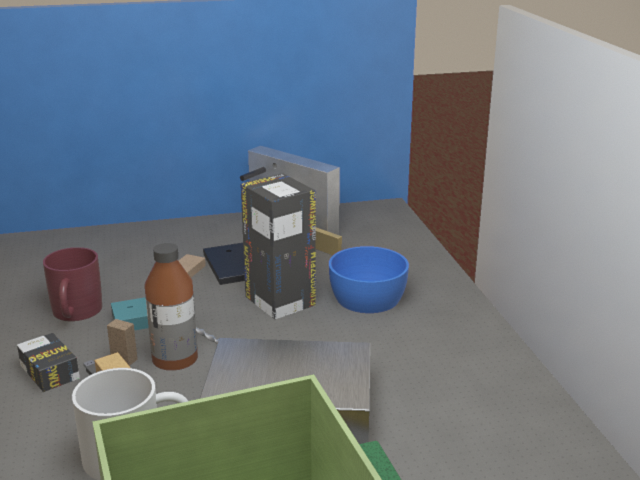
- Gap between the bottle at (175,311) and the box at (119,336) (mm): 18
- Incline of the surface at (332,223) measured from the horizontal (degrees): 90
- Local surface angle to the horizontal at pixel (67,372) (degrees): 90
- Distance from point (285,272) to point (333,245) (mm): 211
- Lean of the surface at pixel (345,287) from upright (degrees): 4
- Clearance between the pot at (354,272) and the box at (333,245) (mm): 83
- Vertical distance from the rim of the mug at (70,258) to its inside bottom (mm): 76
